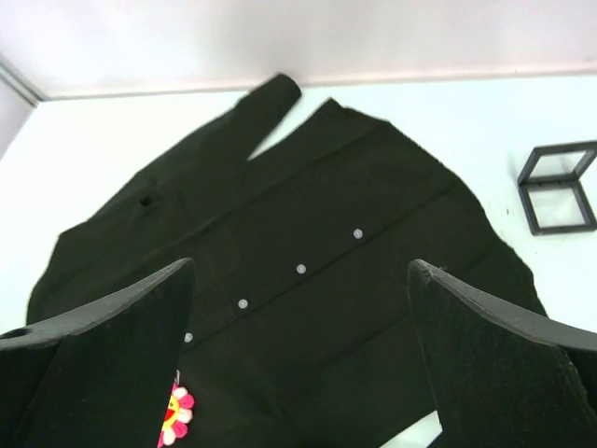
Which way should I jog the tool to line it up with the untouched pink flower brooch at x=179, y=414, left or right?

Left

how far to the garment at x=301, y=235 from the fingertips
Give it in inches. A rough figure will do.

14 inches

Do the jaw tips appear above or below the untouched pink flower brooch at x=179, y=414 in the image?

Above

